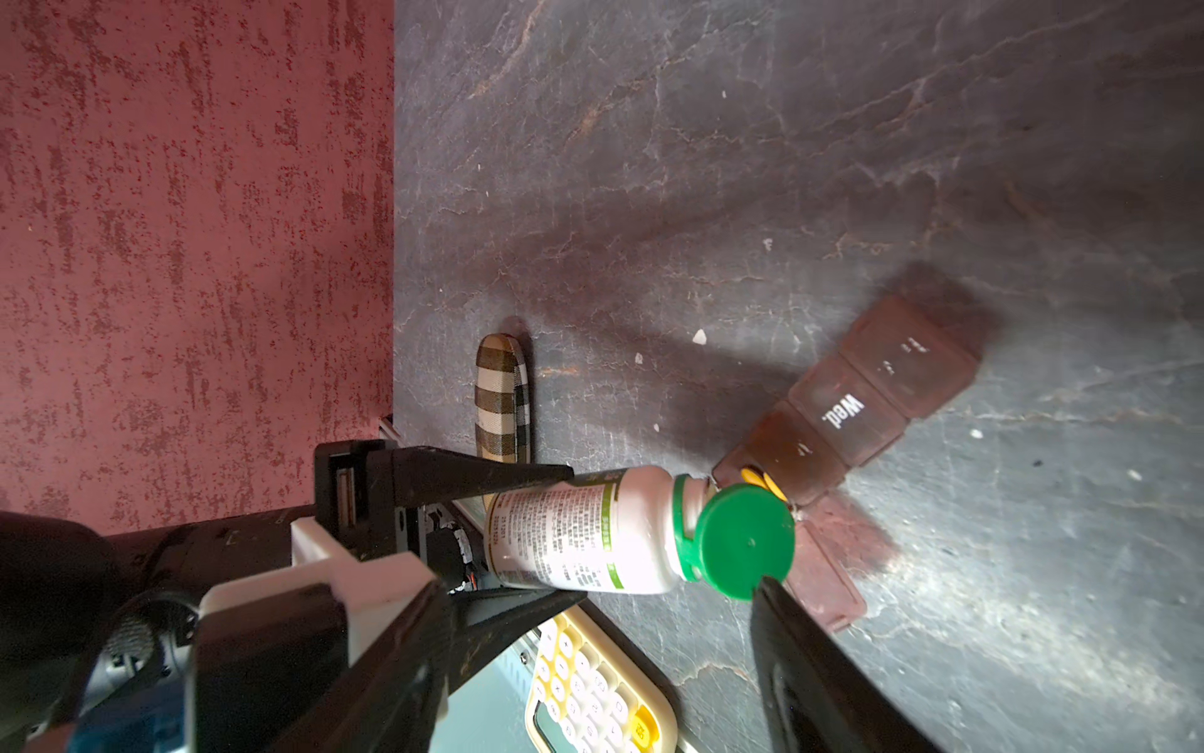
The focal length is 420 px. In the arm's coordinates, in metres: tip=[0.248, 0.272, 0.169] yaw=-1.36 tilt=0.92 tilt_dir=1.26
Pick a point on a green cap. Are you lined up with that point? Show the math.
Green cap: pixel (742, 544)
Where the gripper would land if lowered vertically: (784, 498)
Error right in the image ≈ -0.009 m
Error up in the image ≈ -0.015 m
Image right, in the arm's axes = (cos(yaw), sin(yaw)) = (cos(-1.36), sin(-1.36)) = (0.209, -0.978)
Image up, in the arm's axes = (-sin(yaw), cos(yaw)) = (0.978, 0.209)
Move = error right × image right + error up × image up = -0.009 × (0.209, -0.978) + (-0.015) × (0.978, 0.209) = (-0.017, 0.006) m
Goal = tip + move = (0.248, 0.272) + (-0.017, 0.006) = (0.231, 0.278) m
Distance to move = √((-0.017)² + 0.006²) = 0.018 m
Lined up (within 0.02 m)? 0.018 < 0.02, so yes
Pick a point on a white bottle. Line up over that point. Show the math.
White bottle: pixel (633, 529)
Where the gripper would land if lowered vertically: (784, 498)
Error right in the image ≈ -0.044 m
Error up in the image ≈ -0.015 m
Image right, in the arm's axes = (cos(yaw), sin(yaw)) = (cos(-1.36), sin(-1.36)) = (0.209, -0.978)
Image up, in the arm's axes = (-sin(yaw), cos(yaw)) = (0.978, 0.209)
Move = error right × image right + error up × image up = -0.044 × (0.209, -0.978) + (-0.015) × (0.978, 0.209) = (-0.024, 0.040) m
Goal = tip + move = (0.248, 0.272) + (-0.024, 0.040) = (0.224, 0.312) m
Distance to move = √((-0.024)² + 0.040²) = 0.047 m
Lined up to begin with (within 0.02 m)? 0.047 ≥ 0.02, so no
